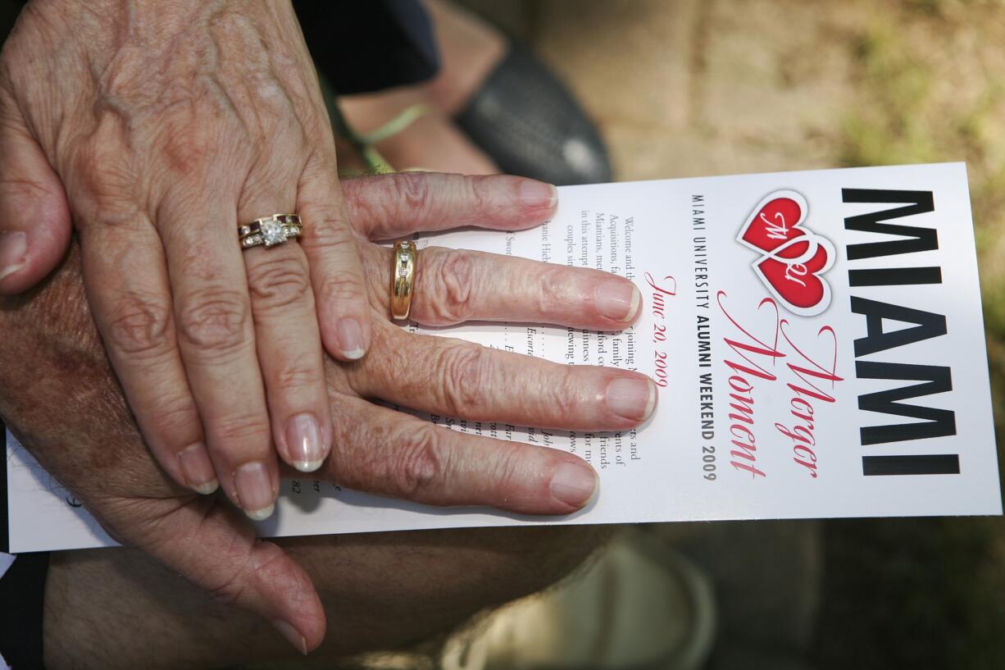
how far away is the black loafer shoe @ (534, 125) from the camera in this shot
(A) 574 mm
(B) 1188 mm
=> (A)
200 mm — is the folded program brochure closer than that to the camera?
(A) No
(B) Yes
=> (A)
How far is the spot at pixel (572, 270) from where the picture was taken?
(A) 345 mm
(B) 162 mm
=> (A)
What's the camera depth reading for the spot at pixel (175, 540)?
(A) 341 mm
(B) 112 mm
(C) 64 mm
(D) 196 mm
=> (A)
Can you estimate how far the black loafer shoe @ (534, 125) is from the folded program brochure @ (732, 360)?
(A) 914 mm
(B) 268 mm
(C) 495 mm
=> (B)
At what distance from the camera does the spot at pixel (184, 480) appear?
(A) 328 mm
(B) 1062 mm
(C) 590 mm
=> (A)
